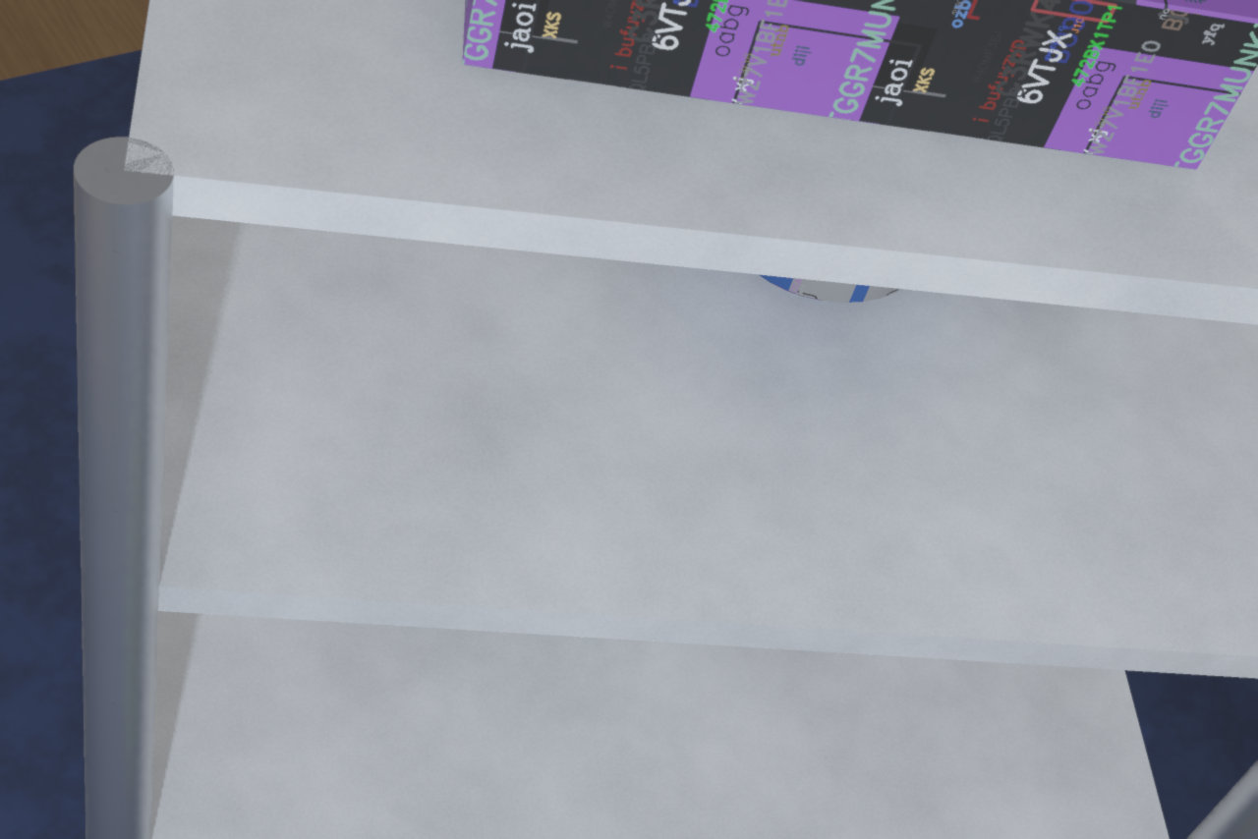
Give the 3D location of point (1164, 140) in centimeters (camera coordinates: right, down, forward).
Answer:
(12.6, -6.6, 45.3)

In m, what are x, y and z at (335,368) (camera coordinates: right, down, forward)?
(-0.086, -0.015, 0.560)

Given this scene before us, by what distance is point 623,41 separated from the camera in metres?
0.426

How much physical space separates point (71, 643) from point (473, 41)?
0.493 m

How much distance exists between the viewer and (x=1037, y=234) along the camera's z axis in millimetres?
434

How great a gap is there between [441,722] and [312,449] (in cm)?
15.8

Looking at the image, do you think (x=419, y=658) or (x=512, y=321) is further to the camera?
(x=419, y=658)

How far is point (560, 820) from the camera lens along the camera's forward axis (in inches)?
25.51

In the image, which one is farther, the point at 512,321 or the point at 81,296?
the point at 512,321

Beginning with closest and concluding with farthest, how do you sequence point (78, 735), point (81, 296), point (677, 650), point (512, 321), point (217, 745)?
1. point (81, 296)
2. point (512, 321)
3. point (217, 745)
4. point (677, 650)
5. point (78, 735)

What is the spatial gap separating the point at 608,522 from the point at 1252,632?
0.195m

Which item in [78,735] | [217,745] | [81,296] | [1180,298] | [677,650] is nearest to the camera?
[81,296]

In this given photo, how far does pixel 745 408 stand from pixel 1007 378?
0.302ft

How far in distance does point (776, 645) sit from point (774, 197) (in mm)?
164

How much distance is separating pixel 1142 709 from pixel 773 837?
33.5 centimetres

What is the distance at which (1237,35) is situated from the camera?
0.429m

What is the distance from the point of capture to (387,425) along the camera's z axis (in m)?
0.551

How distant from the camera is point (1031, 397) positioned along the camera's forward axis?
0.612 meters

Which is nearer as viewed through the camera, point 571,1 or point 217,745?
point 571,1

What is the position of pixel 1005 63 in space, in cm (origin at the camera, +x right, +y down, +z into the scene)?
(8.5, -8.0, 43.3)

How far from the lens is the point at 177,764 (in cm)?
63.2

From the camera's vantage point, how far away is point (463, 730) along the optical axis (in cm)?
66.2

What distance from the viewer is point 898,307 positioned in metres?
0.626
